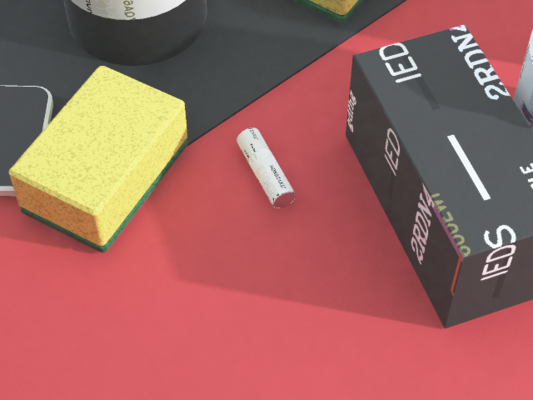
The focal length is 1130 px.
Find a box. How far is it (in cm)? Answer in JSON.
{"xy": [448, 169], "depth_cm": 55.9}
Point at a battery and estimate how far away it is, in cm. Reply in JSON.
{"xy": [266, 167], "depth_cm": 63.1}
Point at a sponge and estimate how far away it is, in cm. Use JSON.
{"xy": [100, 157], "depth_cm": 60.1}
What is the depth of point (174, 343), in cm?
58.3
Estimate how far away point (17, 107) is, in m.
0.660
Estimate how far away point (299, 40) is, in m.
0.702
